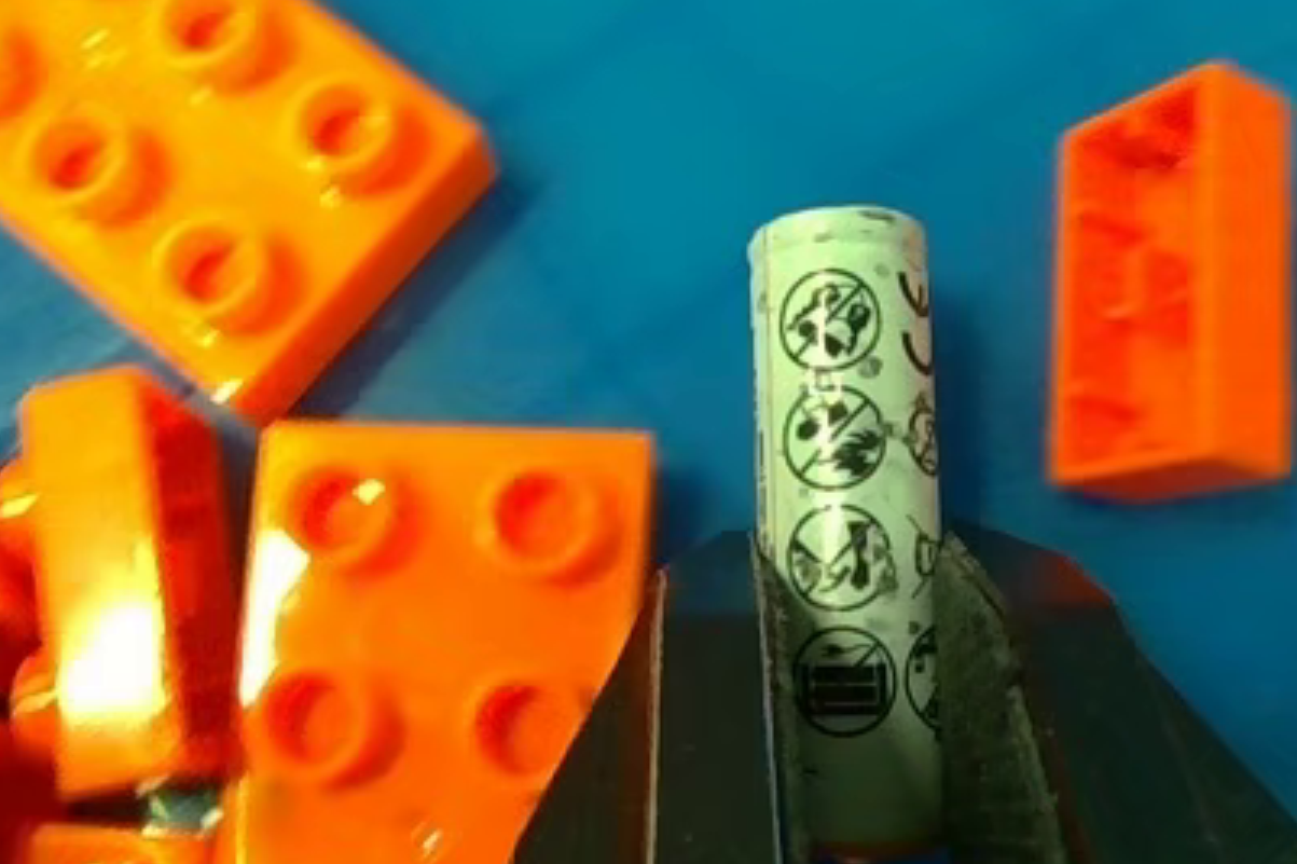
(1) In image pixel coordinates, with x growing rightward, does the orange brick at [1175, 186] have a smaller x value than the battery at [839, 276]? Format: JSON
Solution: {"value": "no"}
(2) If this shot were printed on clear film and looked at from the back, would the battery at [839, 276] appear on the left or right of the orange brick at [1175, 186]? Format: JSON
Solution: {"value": "right"}
